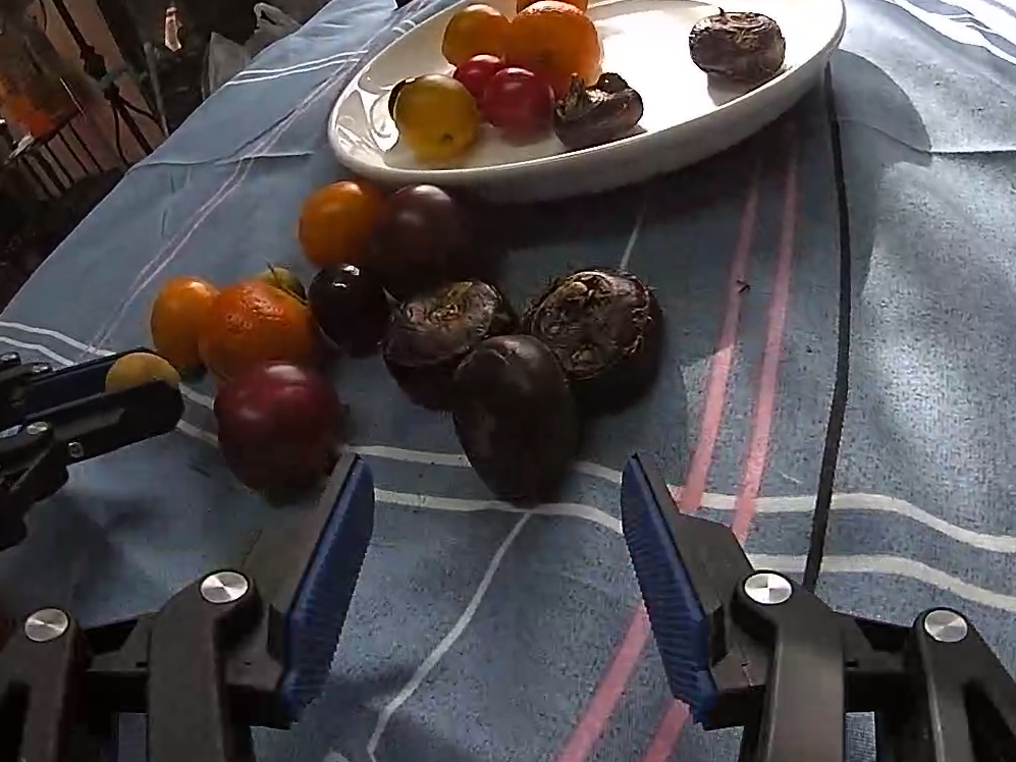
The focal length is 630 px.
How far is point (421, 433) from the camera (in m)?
0.182
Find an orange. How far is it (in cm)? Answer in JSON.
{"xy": [339, 216], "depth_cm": 23.4}
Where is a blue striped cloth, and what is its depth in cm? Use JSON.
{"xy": [979, 59], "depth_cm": 21.9}
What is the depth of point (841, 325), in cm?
15.5
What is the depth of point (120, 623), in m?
0.070
